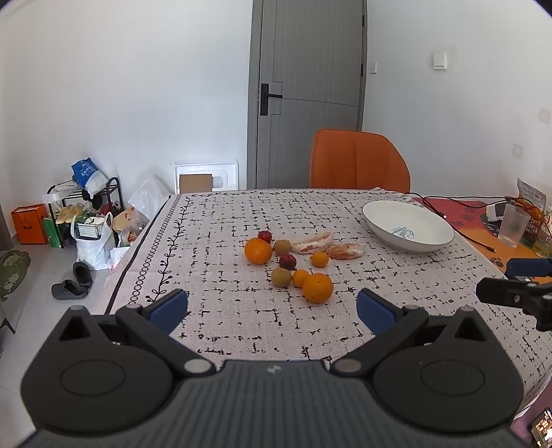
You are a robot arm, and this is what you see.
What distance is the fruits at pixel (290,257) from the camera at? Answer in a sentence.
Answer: Measured from the camera, the fruits at pixel (290,257) is 1.2 ft away.
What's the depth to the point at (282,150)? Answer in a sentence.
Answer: The camera sees the point at (282,150) at a depth of 6.0 ft.
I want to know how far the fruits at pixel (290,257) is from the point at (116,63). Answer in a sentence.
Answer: The direct distance between the fruits at pixel (290,257) and the point at (116,63) works out to 6.4 ft.
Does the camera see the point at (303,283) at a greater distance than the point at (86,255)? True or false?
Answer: false
